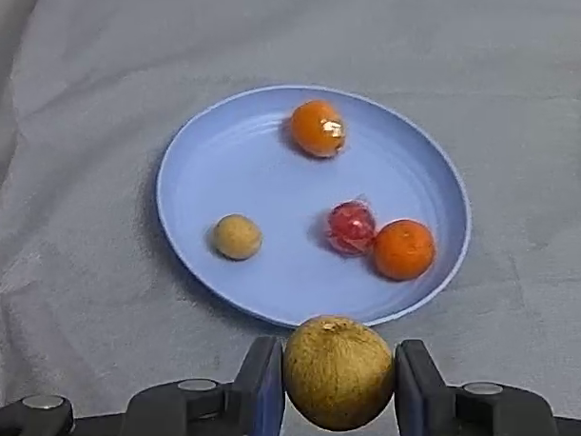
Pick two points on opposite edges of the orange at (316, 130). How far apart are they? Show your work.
Physical size ≈ 4.3 cm
Opposite edges: (300, 104), (333, 156)
Size in the image = √((333 - 300)² + (156 - 104)²) = 62 px
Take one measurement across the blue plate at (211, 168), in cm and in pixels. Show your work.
Physical size ≈ 20.2 cm
Opposite edges: (156, 212), (468, 199)
Size in the image = √((468 - 156)² + (212 - 199)²) = 312 px
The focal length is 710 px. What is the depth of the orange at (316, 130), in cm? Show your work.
Depth = focal length × physical size / size in the image = 710 × 4.3 / 62 = 49.2 cm
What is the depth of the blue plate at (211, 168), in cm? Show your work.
Depth = focal length × physical size / size in the image = 710 × 20.2 / 312 = 46.0 cm
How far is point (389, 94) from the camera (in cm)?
55.6
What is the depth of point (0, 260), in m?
0.390
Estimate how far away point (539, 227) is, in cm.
48.4
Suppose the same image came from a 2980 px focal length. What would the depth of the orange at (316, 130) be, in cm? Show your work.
Depth = focal length × physical size / size in the image = 2980 × 4.3 / 62 = 206.7 cm
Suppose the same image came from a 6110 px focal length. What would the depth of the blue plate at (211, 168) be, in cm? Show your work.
Depth = focal length × physical size / size in the image = 6110 × 20.2 / 312 = 395.6 cm
